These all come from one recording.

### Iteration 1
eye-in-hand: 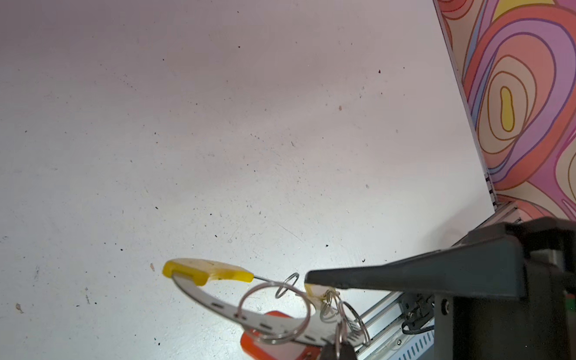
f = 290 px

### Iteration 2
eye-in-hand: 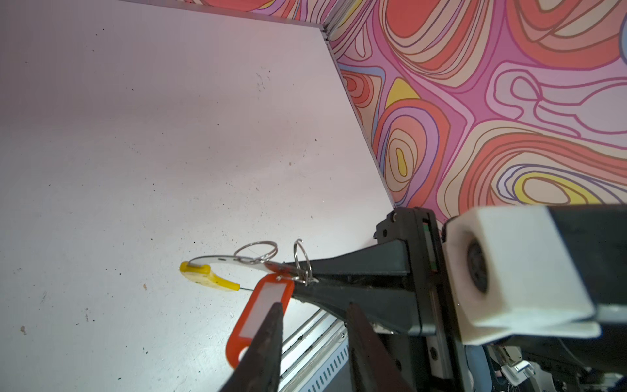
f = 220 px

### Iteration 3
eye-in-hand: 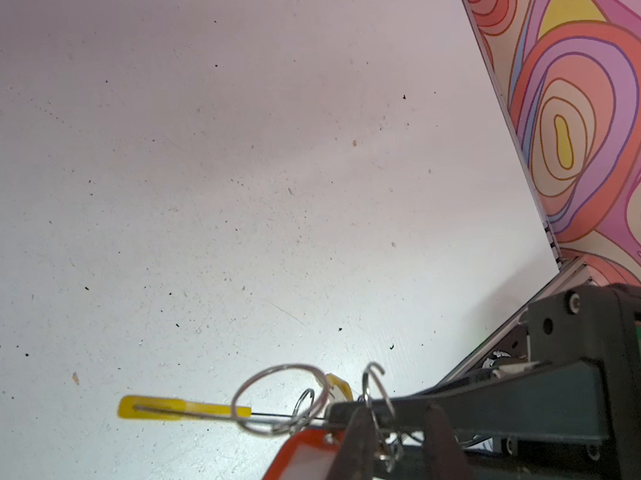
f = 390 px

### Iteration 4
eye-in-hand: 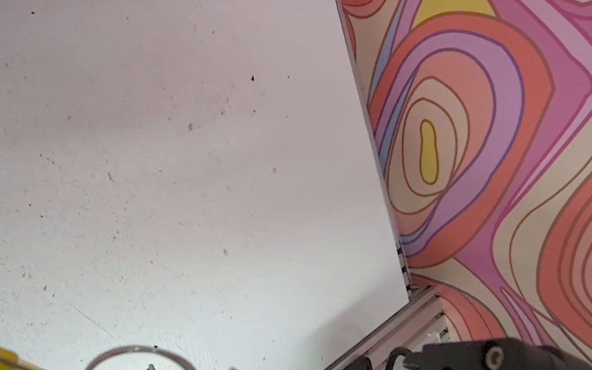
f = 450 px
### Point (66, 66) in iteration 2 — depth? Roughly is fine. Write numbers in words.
Thirty-six centimetres.

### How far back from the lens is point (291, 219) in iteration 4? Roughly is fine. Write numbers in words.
Fifty-eight centimetres.

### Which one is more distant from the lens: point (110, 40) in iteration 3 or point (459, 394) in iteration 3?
Point (110, 40) in iteration 3.

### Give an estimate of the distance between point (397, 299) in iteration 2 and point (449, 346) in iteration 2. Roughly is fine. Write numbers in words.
Four centimetres.

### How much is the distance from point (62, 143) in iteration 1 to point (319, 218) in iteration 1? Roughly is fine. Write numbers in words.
Thirty-three centimetres.

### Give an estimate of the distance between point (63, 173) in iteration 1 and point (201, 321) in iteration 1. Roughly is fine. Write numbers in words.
Twenty-three centimetres.

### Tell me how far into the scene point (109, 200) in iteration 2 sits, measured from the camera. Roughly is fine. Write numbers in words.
Thirty-five centimetres.

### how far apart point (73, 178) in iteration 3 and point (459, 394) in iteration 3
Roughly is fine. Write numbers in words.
Forty centimetres.

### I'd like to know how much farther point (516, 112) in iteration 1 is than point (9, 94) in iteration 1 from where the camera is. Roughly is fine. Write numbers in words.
Twenty centimetres.

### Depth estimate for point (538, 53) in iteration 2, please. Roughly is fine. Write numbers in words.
Forty-five centimetres.

